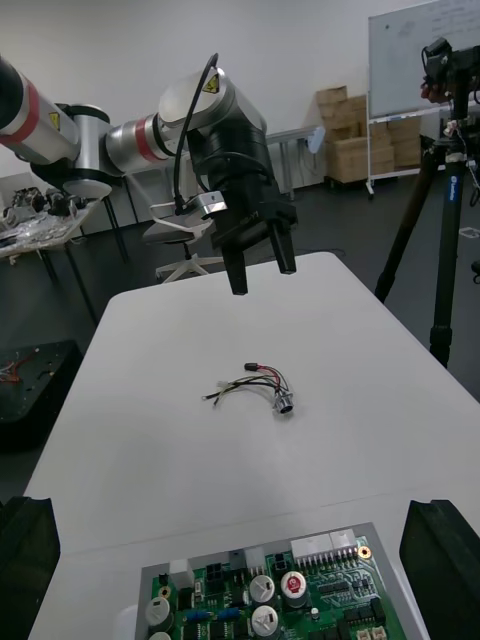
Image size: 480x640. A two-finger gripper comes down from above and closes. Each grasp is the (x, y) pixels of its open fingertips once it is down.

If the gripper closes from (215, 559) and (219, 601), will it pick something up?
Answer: Yes

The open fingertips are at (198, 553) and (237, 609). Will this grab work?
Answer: No

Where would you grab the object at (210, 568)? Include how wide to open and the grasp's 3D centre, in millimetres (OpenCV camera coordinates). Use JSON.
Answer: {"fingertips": [[215, 545], [218, 619]], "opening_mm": 55, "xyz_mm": [-14, 199, 299]}

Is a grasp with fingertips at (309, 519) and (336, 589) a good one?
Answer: Yes

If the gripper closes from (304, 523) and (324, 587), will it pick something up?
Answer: Yes

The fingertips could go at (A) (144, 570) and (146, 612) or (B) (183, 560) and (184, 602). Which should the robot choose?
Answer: B

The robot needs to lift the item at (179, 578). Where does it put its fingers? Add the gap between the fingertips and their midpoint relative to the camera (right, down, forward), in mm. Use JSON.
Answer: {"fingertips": [[178, 605], [190, 557]], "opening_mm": 35, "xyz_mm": [-38, 200, 300]}

